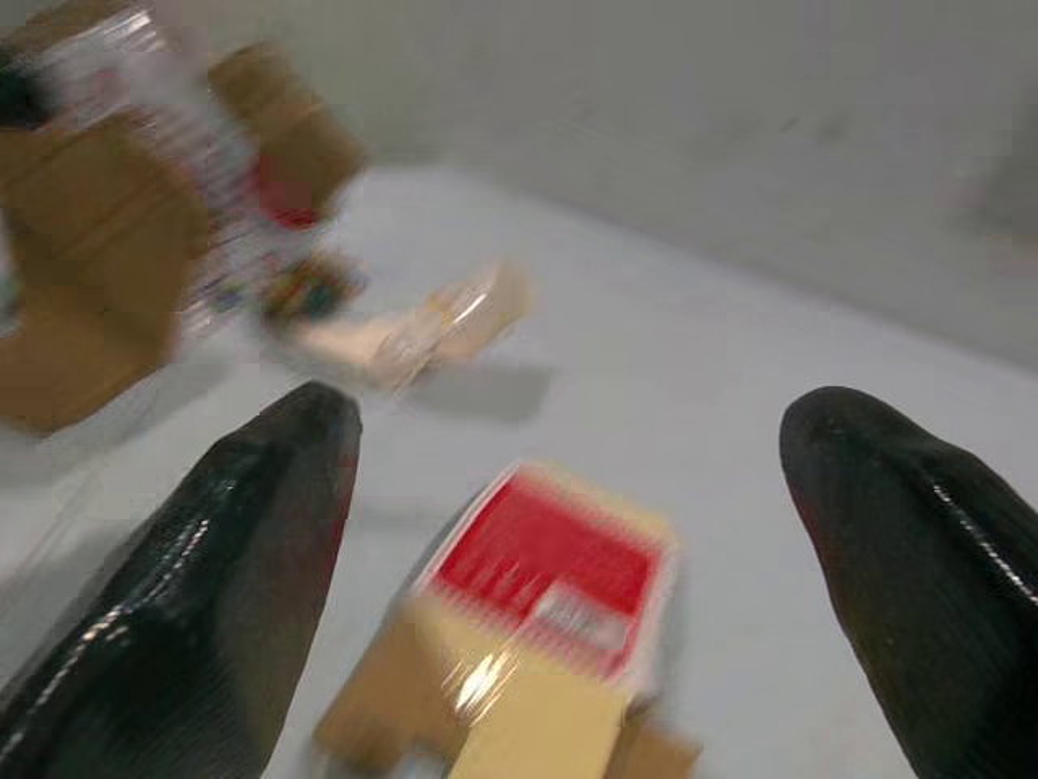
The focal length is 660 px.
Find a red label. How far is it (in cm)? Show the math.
Location: (539, 563)
Edge pixels: (469, 526), (641, 614)
Size in the image = √((641 − 469)² + (614 − 526)²) = 193 px
True size ≈ 7.6 cm
Distance = focal length × true size ÷ size in the image = 660 × 7.6 ÷ 193 = 26.0 cm
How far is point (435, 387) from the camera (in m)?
0.402
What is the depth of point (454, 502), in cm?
31.1
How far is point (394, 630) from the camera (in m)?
0.223
